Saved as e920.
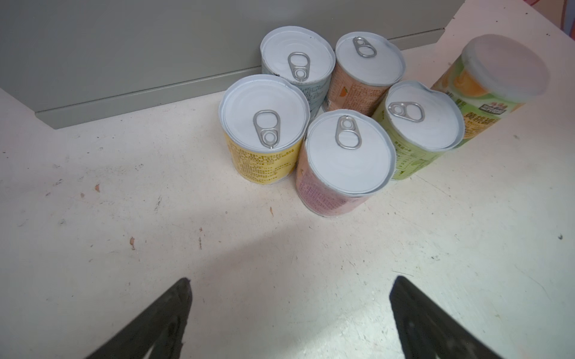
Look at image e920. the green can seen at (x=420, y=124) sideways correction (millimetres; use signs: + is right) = 120
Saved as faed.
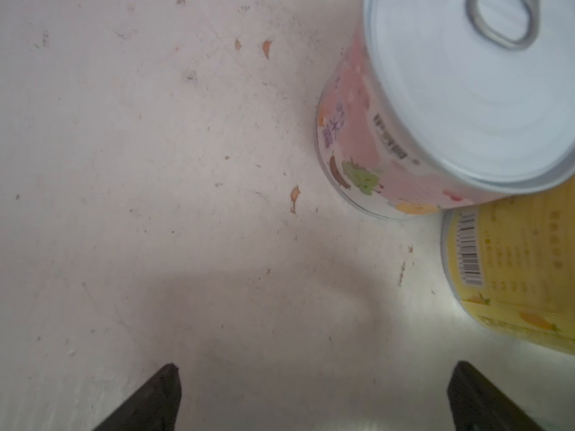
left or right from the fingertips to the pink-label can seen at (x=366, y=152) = right
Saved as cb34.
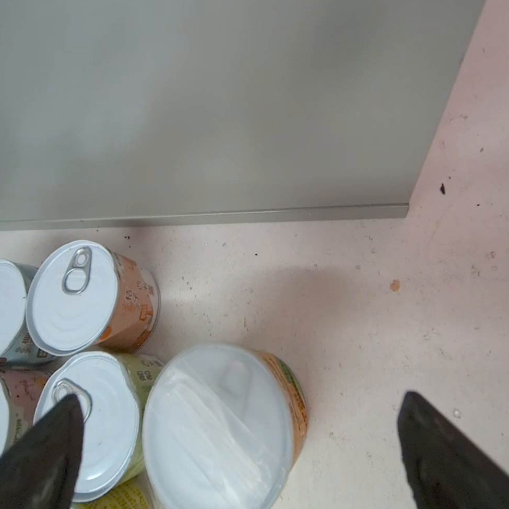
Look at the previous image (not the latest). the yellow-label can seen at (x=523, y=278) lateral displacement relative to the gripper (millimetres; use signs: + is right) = 72
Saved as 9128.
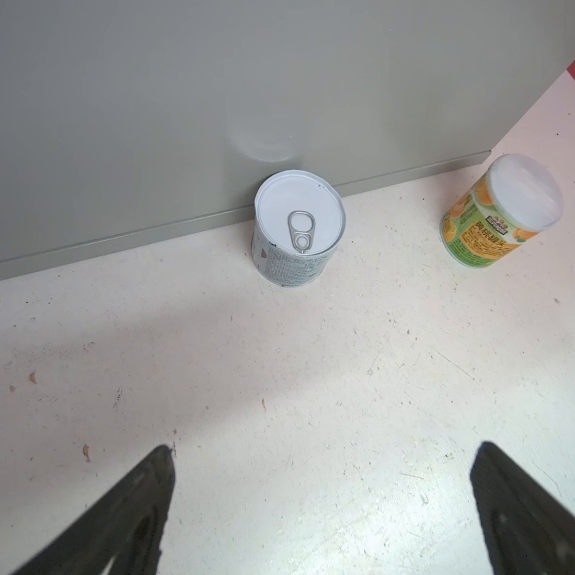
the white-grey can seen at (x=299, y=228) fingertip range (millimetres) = 183
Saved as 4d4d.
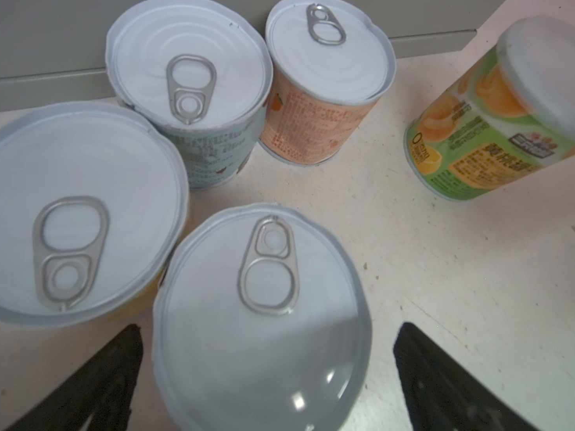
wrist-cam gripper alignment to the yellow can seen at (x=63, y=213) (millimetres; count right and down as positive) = -67, -42
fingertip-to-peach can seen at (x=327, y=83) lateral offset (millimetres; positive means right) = 33
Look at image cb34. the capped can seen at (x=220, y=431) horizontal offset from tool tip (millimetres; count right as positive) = -5
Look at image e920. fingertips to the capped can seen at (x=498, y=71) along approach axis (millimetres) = 139
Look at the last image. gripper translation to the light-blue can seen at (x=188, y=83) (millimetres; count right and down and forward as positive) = -33, -75, 64
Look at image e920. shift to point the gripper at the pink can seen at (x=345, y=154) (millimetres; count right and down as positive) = 47, -30
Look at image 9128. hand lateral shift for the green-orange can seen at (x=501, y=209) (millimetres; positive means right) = 163
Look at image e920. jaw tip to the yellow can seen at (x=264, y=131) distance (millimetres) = 109
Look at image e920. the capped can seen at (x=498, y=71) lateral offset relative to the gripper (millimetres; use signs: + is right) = 192
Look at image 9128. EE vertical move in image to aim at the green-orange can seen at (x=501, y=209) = up
